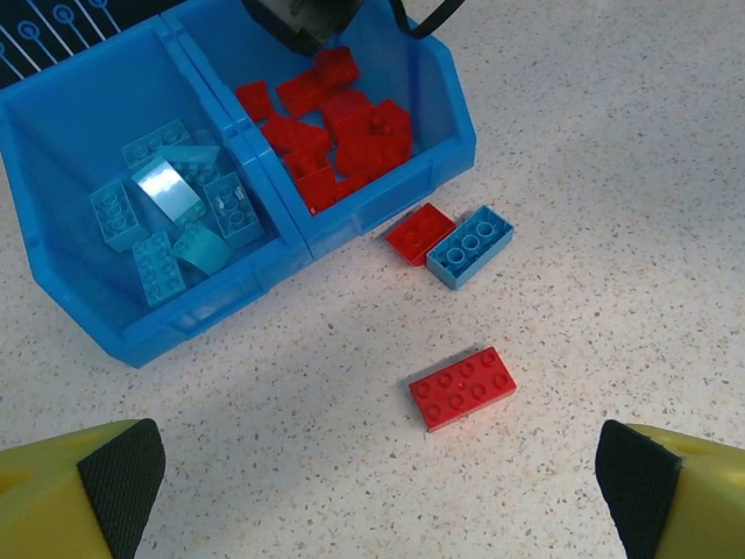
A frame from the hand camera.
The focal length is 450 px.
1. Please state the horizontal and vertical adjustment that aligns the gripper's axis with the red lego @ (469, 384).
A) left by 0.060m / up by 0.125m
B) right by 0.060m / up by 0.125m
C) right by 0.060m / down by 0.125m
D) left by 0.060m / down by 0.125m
C
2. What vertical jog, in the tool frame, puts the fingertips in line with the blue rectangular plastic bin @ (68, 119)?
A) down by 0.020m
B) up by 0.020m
B
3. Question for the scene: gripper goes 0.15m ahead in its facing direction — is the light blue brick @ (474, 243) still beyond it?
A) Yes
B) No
A
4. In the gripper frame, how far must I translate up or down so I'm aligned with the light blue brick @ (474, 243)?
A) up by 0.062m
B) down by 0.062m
B
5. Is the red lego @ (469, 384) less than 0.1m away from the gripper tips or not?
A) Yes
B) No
B
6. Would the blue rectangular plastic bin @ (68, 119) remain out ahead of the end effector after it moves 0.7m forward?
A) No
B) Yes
A
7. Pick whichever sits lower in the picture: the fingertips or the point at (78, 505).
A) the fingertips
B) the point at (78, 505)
B
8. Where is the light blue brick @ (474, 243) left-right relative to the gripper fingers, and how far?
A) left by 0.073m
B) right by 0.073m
B
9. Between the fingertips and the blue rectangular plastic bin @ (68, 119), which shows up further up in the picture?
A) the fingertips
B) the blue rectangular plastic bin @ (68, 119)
B
